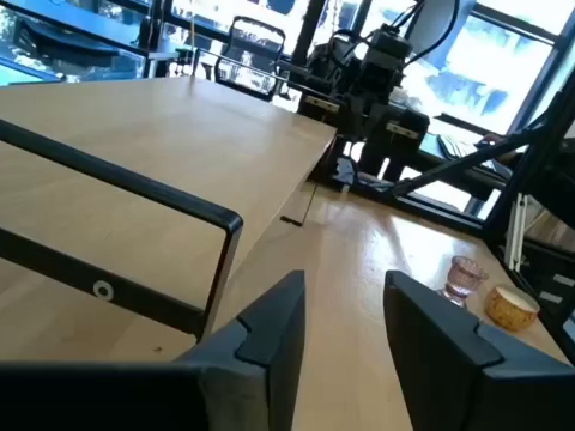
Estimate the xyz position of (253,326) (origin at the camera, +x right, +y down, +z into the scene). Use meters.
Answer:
(-0.006, 0.020, 0.071)

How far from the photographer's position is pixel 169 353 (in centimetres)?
30.1

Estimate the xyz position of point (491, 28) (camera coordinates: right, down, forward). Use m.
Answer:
(1.675, -1.537, 3.082)

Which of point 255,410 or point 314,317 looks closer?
point 255,410

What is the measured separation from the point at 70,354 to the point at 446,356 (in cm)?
28.4

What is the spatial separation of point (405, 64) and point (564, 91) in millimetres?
334

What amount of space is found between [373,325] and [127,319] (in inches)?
9.54

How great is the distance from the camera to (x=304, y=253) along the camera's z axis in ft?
1.645

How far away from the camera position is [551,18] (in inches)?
116.31

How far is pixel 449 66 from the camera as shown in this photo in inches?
127.97

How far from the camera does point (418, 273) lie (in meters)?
0.554

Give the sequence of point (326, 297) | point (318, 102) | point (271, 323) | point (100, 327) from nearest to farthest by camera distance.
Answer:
point (271, 323), point (100, 327), point (326, 297), point (318, 102)

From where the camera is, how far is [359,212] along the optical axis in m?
0.701

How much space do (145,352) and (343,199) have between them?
504 mm

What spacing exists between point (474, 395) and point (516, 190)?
31.23 inches

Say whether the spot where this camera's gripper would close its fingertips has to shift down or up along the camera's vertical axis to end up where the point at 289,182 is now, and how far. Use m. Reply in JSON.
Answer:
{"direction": "up", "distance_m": 0.048}

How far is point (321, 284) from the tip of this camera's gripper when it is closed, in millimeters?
347

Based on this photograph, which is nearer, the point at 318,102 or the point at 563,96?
the point at 318,102

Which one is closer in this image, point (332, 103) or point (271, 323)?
point (271, 323)

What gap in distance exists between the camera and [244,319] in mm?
74

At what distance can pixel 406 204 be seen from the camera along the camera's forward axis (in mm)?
775

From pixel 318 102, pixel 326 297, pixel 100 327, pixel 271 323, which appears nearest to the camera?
pixel 271 323

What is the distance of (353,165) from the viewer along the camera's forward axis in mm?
800

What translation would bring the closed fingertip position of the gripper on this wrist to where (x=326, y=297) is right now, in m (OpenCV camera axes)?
(0.028, 0.071, 0.322)

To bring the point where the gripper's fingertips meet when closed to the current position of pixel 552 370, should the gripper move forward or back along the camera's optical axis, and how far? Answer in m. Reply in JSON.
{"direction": "back", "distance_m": 0.056}

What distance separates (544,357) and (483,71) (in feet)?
12.330

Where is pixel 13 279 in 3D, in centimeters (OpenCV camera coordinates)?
(-21.9, 5.1, 32.0)
